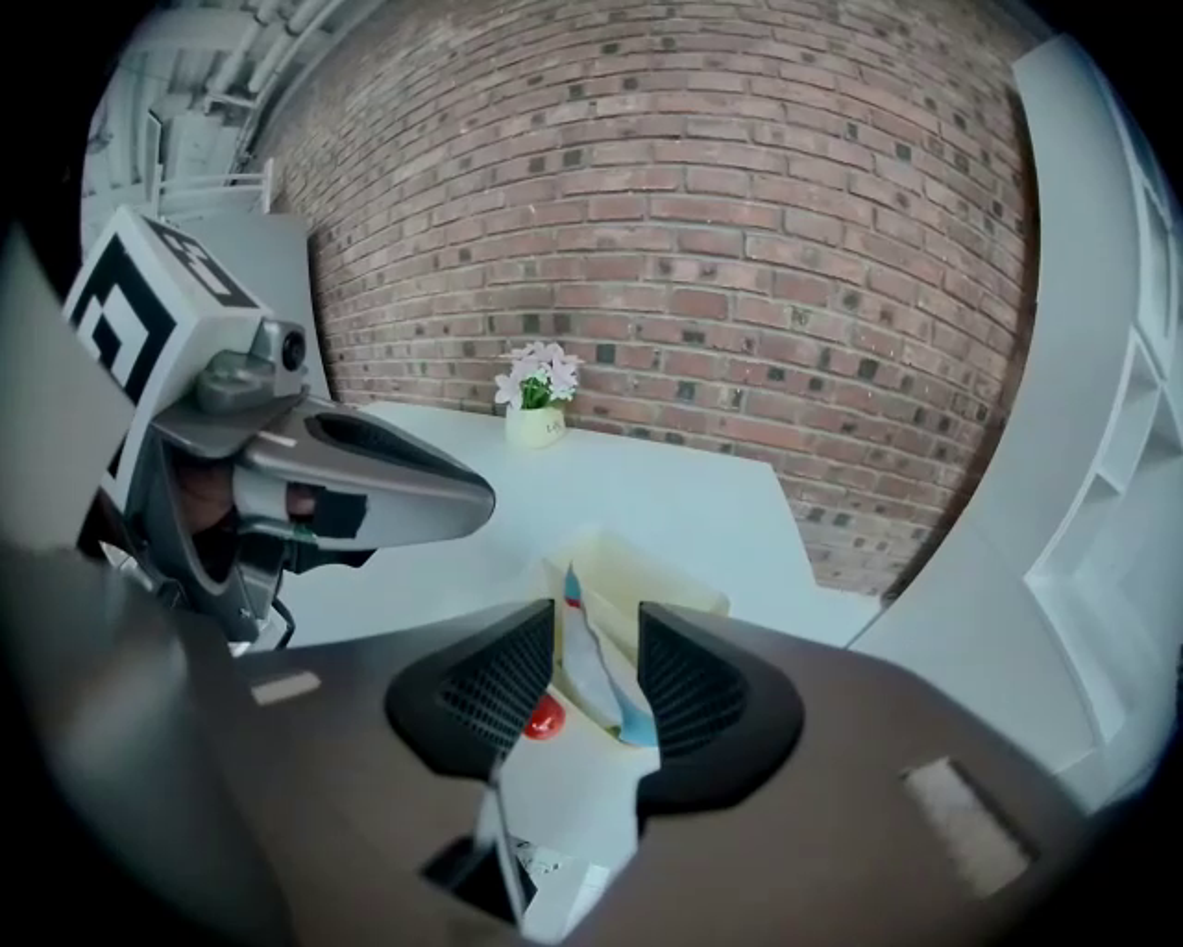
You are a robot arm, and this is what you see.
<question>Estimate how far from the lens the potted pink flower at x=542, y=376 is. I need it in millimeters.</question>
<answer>460 mm</answer>
